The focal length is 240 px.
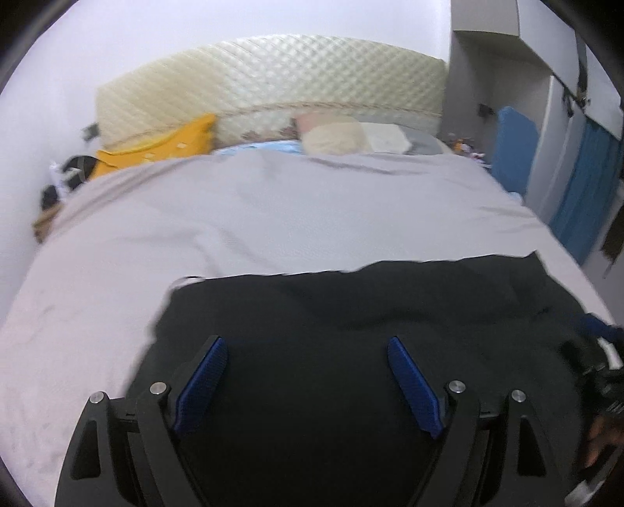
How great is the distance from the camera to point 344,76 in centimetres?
77.2

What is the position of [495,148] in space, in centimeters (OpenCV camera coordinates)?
(79.4, -52.8, 68.5)

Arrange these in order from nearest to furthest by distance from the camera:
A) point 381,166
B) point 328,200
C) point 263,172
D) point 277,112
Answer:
point 328,200 < point 263,172 < point 381,166 < point 277,112

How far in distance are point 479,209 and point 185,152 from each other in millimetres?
937

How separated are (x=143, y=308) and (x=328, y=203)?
398 mm

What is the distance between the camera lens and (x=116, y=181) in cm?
56.7

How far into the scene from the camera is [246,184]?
52.2 centimetres

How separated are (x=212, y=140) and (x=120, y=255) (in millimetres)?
673

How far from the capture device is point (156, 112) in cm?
71.3

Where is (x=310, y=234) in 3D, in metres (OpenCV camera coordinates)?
(0.001, -0.066, 0.416)

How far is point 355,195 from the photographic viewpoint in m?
0.518

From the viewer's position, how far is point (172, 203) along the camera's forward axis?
48.8 cm

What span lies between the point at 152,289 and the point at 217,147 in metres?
0.841

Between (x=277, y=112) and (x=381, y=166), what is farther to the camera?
(x=277, y=112)

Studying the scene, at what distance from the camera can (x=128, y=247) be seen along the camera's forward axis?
0.391m

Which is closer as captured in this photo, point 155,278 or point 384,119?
point 155,278

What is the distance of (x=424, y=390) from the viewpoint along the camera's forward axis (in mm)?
74
